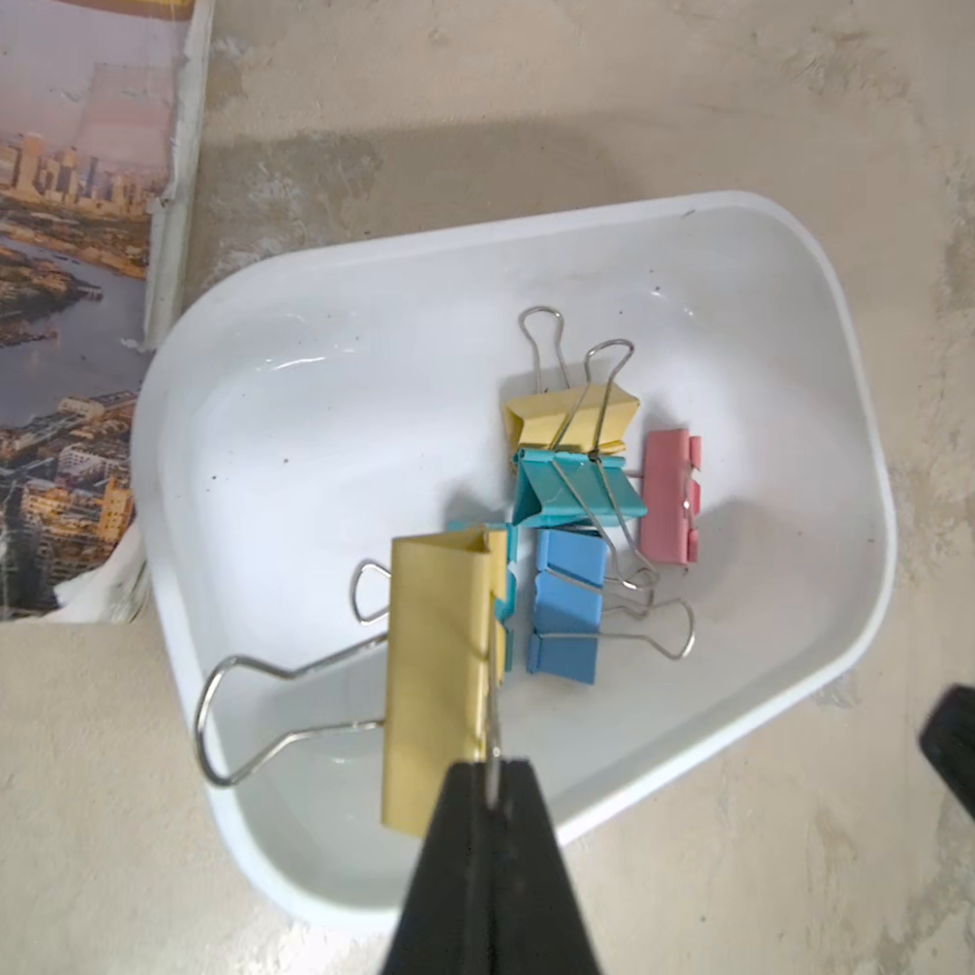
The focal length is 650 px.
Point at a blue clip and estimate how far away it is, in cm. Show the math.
Position in the image: (567, 608)
Edges: (560, 676), (574, 533)
Size in the image = √((574 - 560)² + (676 - 533)²) = 144 px
Actual size ≈ 5.0 cm
Depth = focal length × actual size / size in the image = 650 × 5.0 / 144 = 22.6 cm
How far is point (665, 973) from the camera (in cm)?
26.2
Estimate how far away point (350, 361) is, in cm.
22.6
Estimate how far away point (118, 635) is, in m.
0.20
